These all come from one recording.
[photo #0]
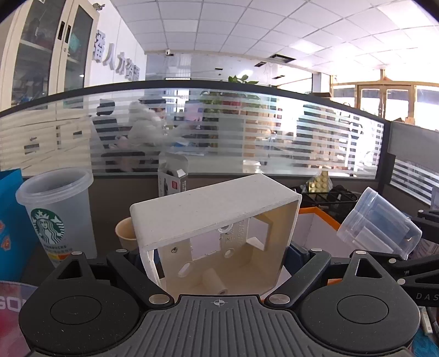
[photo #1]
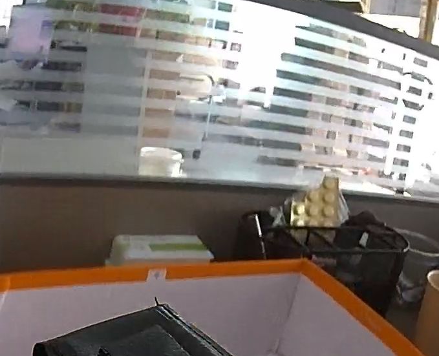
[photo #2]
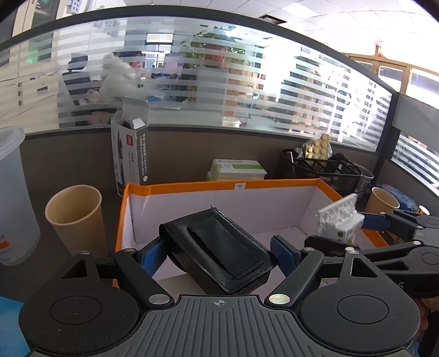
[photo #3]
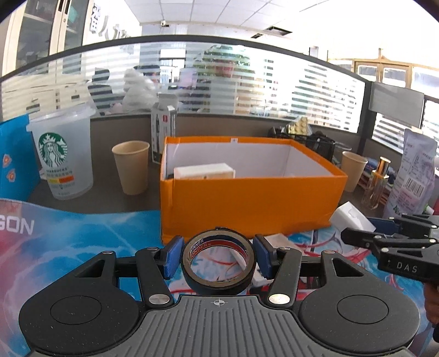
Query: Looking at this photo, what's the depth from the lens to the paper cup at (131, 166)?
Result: 352 millimeters.
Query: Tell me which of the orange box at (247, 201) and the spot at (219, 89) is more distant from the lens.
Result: The spot at (219, 89).
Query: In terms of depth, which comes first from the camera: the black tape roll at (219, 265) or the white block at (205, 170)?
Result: The black tape roll.
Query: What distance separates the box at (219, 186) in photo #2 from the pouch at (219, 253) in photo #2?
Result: 146 millimeters.
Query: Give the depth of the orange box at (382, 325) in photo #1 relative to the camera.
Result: 335 millimeters.
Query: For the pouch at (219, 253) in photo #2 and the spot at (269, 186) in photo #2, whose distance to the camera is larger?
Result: The spot at (269, 186) in photo #2.
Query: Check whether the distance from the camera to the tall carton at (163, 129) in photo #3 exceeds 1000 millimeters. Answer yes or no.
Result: No.
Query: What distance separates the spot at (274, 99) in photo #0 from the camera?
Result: 449 millimeters.
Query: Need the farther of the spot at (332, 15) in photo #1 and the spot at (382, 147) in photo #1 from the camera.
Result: The spot at (382, 147) in photo #1.
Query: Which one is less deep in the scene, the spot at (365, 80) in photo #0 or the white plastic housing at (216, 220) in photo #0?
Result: The white plastic housing at (216, 220) in photo #0.
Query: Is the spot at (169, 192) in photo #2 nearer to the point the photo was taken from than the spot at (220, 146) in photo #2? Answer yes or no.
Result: Yes.
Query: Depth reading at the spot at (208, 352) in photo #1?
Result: 126 millimeters.
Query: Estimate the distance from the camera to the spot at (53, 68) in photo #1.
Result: 428 millimeters.
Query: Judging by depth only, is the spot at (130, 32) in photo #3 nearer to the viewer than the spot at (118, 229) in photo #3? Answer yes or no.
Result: No.
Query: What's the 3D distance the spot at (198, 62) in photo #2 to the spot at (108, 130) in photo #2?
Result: 191 millimeters.
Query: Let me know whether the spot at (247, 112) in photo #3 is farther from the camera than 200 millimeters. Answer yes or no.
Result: Yes.
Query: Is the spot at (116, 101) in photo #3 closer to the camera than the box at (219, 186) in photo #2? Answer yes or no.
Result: No.
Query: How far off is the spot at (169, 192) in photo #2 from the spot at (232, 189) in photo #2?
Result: 79 millimeters.
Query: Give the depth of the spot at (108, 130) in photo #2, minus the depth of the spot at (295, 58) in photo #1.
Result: -213 millimeters.
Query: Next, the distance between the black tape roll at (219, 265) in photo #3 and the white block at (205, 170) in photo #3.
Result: 133 millimeters.
